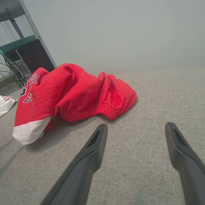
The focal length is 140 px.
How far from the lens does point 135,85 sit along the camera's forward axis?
0.34m

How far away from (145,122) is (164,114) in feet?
0.11

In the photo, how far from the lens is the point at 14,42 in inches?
51.57

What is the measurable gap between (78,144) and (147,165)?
4.46 inches

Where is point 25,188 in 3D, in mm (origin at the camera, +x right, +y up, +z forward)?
(-103, -116, 206)

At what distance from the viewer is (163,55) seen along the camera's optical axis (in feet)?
2.07

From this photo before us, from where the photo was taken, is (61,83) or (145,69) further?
(145,69)

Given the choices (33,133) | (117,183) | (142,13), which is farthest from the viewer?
(142,13)

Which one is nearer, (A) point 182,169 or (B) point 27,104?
(A) point 182,169

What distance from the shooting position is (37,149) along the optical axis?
25.9 centimetres

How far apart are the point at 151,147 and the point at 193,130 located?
0.206 feet

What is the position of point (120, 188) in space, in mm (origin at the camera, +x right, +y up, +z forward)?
(18, -95, 150)

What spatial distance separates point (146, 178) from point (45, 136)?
19.9 cm

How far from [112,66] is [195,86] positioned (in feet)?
1.87

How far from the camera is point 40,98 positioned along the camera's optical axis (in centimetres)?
24.2

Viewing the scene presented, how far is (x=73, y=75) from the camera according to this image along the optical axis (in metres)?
0.26

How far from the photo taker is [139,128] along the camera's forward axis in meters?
0.21

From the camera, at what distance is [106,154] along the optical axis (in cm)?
19.3

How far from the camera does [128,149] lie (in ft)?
0.61

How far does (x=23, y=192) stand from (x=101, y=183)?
0.11m

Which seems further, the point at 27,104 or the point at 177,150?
the point at 27,104

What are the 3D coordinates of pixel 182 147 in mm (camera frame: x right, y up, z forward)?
(45, -26, 73)

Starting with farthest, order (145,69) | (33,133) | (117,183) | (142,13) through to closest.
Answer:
(145,69) > (142,13) > (33,133) > (117,183)
